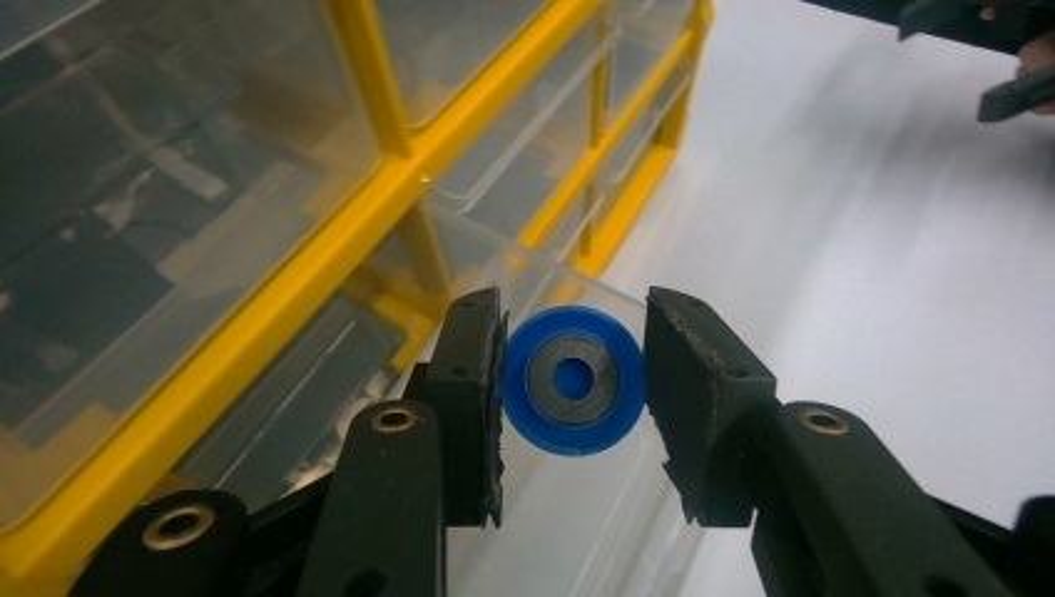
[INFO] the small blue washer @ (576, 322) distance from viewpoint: 9.0 cm
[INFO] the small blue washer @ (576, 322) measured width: 2.3 cm
